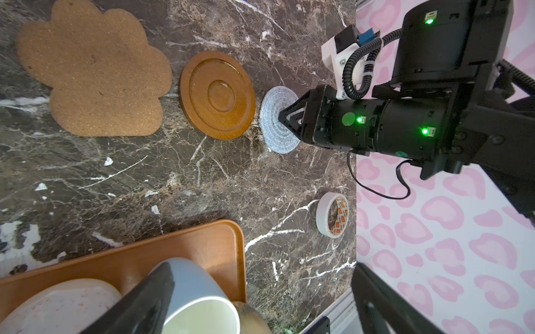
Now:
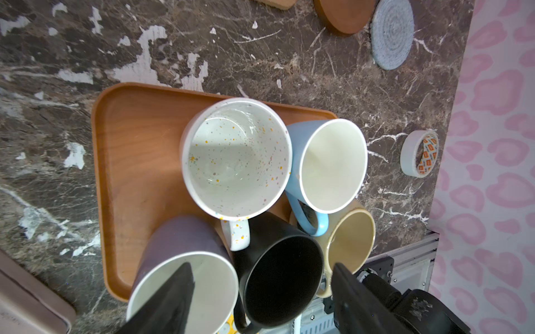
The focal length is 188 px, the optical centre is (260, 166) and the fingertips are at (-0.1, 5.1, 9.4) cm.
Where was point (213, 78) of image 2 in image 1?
[50, 239]
